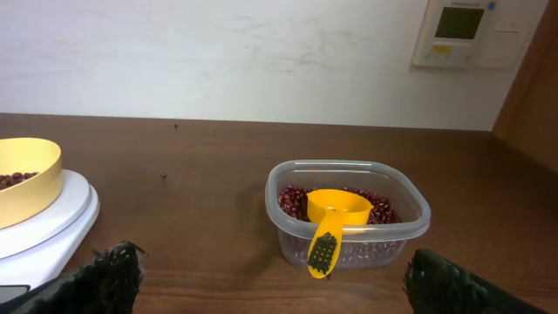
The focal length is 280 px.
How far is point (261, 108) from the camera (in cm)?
61.2
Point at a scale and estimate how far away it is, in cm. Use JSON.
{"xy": [48, 221], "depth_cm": 28.0}
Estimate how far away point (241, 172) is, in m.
0.449
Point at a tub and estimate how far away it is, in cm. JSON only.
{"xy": [370, 254], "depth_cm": 27.8}
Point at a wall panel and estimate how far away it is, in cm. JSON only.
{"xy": [460, 31], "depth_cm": 54.6}
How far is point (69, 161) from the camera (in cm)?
44.2
